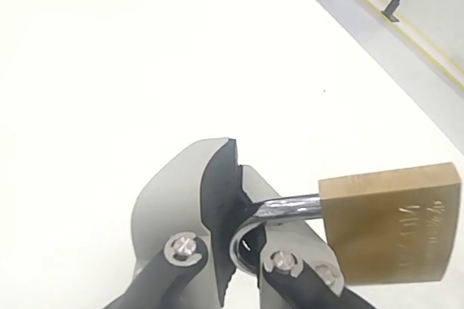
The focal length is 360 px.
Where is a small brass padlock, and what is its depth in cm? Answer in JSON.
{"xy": [390, 225], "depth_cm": 10.7}
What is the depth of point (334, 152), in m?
0.462
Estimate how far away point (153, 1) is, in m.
0.475
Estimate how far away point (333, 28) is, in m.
0.687
